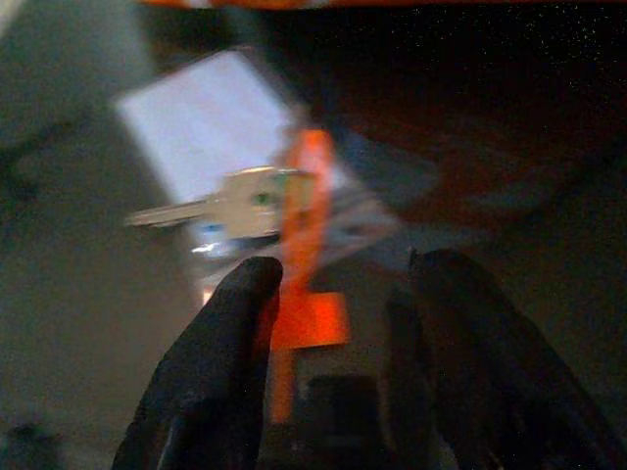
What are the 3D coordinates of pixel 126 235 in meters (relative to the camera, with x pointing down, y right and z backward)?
(0.002, -0.069, -0.146)

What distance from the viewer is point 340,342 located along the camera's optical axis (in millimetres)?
122

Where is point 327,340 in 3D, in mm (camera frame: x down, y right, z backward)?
(34, 5, -122)

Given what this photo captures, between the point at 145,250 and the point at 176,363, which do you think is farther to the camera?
the point at 145,250

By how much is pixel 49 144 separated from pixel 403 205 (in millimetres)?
154

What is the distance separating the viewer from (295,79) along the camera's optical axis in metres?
0.180

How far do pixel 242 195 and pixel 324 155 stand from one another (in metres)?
0.037

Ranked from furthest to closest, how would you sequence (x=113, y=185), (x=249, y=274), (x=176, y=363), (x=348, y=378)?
(x=113, y=185), (x=348, y=378), (x=249, y=274), (x=176, y=363)

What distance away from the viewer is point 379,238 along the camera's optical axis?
0.455 ft

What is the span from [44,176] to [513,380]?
0.599 feet

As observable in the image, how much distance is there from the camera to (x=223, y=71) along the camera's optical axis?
186 mm

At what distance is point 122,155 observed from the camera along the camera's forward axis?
6.54 inches

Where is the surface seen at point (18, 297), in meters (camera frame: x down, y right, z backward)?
(0.023, -0.103, -0.139)

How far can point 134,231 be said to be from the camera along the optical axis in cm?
14.6

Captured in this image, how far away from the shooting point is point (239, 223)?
0.458 feet

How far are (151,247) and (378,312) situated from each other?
83 millimetres

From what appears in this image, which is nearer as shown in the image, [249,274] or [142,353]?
[249,274]

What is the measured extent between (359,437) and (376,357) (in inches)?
0.88

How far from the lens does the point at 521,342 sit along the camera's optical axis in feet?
0.212

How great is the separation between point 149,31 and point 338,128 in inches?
4.70

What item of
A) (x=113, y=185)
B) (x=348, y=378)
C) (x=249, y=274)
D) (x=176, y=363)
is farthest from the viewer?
(x=113, y=185)

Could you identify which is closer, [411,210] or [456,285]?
[456,285]

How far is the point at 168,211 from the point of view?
0.147 meters
